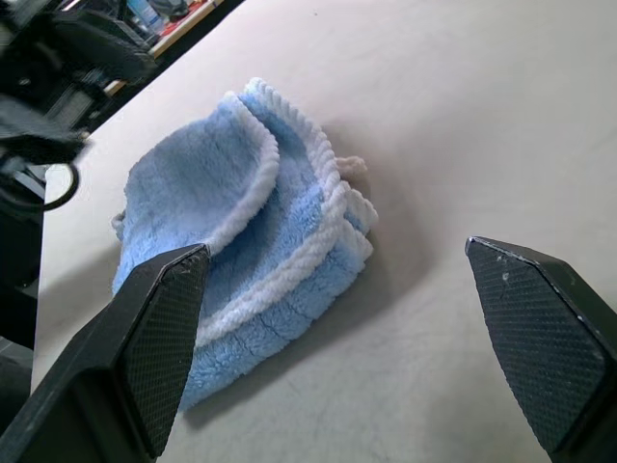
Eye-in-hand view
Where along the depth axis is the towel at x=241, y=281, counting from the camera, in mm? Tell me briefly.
I'd estimate 149 millimetres.
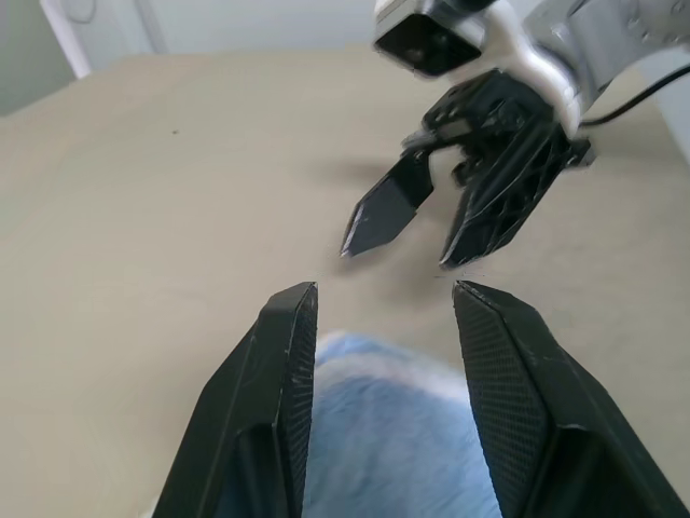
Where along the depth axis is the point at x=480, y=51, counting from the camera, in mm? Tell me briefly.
I'd estimate 198 millimetres.
